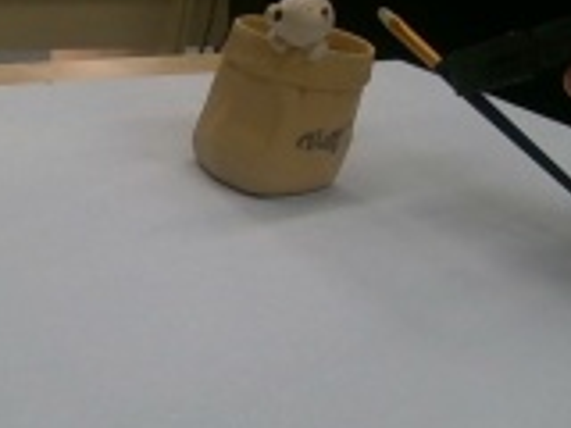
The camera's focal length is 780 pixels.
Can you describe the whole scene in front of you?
A tan, sack-shaped container with a small white animal figure at its rim stands on a pale grey-white surface. To the right, a thin dark stick with a yellowish, light-tipped end reaches in, with a black object across it. The background is dark, with a tan area at the upper left.
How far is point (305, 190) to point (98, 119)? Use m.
0.13m
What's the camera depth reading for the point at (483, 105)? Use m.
0.45m
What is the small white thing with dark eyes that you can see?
An animal figure
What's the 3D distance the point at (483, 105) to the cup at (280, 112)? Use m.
0.12m
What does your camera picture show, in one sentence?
It shows a tan, sack-like pot with a little white animal figure peeking over its rim, on a pale surface beside a slender stick-like object.
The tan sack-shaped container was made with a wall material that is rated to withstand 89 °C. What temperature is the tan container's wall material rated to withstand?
89 °C
